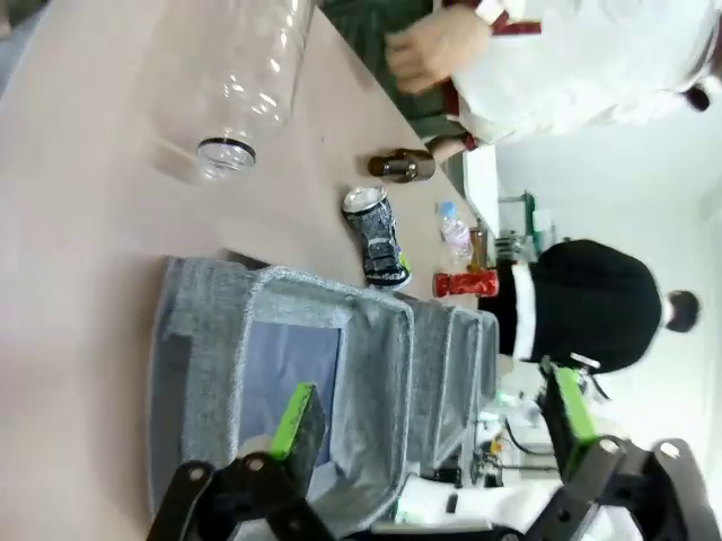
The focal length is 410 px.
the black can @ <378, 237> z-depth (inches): 19.0
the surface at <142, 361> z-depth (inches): 9.6
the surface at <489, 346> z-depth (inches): 41.3
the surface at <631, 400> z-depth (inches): 107.9
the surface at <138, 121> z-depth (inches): 9.3
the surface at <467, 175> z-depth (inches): 45.5
